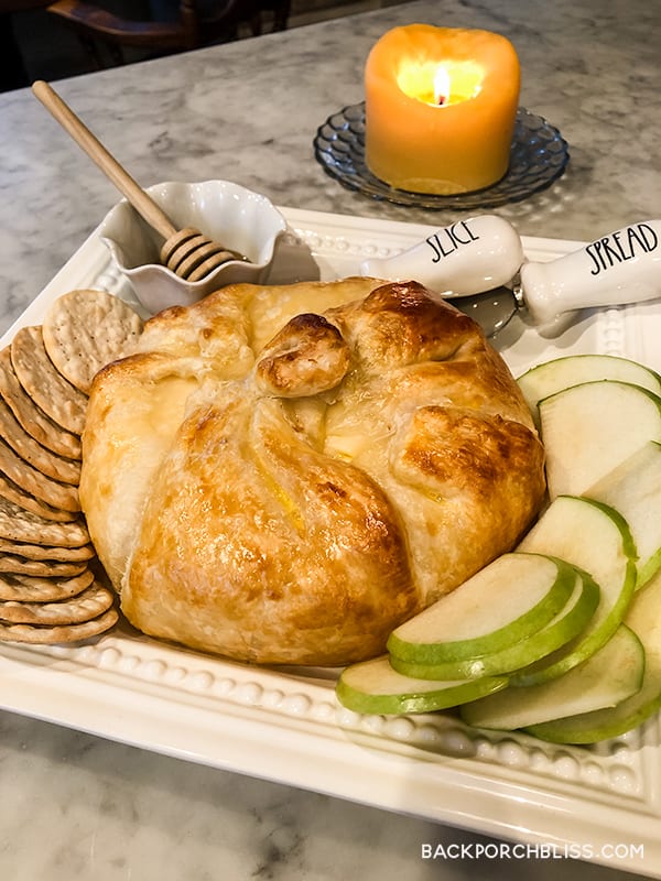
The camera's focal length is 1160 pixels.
(1) Edge to edge, how wide is the lit pillar candle? (Unit: centimeters) Roughly is fine.
Solution: 9 cm
(2) Please, the length of the scalloped ceramic dish @ (204,214)? (Unit: centimeters) Roughly is fine.
Solution: 9 cm
(3) With the gripper opened to 40 cm, will the golden brown pastry fit between the fingers? Answer yes or no.
Solution: yes
